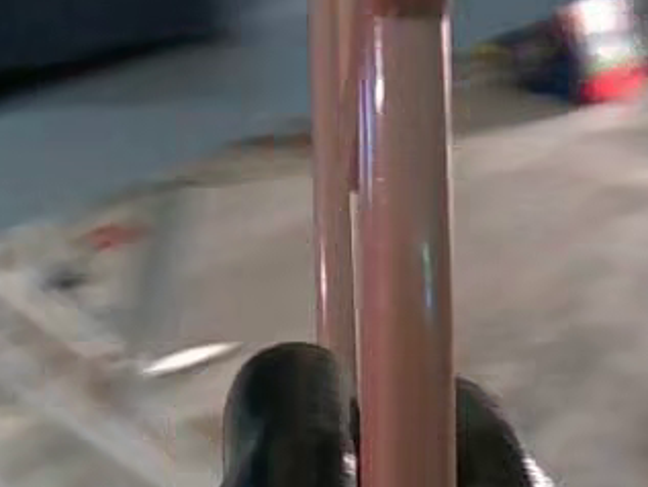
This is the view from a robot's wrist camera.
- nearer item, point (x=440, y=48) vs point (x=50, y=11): point (x=440, y=48)
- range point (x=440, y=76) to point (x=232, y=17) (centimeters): 24.0
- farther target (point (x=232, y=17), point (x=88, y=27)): point (x=232, y=17)
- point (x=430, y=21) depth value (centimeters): 6.5
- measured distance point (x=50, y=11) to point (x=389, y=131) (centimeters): 20.1
